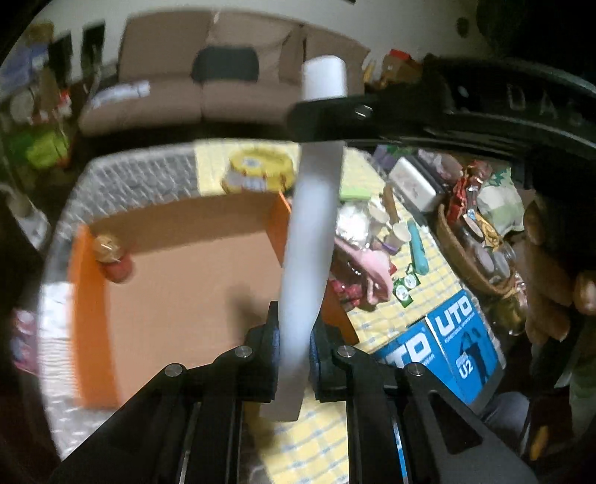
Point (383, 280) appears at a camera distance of 30.6 centimeters.
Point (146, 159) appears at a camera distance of 44.9 centimeters.
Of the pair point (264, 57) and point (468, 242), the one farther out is point (264, 57).
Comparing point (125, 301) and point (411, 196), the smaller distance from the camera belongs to point (125, 301).
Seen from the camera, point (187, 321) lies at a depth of 27.5 centimeters.
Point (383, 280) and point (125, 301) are 37.2 centimeters apart.
